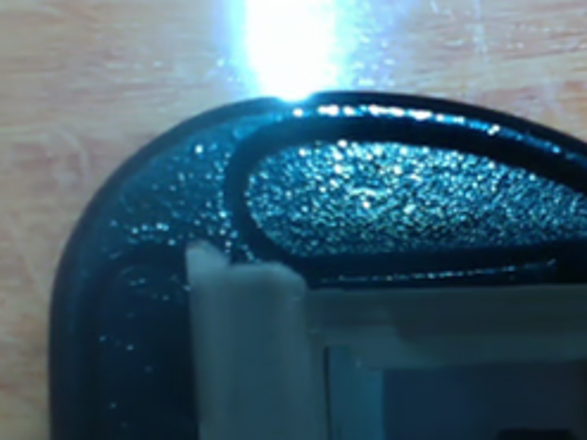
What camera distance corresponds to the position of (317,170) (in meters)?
0.22

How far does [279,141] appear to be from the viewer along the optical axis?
8.60 inches

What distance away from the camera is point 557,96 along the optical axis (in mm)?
236

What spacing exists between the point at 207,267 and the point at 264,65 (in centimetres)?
5.5

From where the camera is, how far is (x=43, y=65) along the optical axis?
23.3 centimetres

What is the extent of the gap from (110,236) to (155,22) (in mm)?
48

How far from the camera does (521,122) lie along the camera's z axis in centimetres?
21.8

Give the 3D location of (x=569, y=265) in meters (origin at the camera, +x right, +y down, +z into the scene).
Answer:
(0.057, 0.009, 0.218)

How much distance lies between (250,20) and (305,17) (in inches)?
0.47

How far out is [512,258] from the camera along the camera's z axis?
0.718ft

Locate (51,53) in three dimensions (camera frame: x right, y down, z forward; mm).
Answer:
(-52, -36, 233)

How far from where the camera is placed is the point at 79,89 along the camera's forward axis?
23.4 cm

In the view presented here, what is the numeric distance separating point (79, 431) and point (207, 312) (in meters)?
0.04

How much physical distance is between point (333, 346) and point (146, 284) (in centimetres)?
4.1

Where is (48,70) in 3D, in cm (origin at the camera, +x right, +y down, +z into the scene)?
(-5.2, -3.2, 23.3)

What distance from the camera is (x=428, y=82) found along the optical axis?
23.5 centimetres

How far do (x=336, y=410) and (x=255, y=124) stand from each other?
0.06 metres

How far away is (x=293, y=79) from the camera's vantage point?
0.769 feet

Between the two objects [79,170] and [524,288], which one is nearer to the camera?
[524,288]

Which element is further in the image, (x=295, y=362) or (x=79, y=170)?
(x=79, y=170)
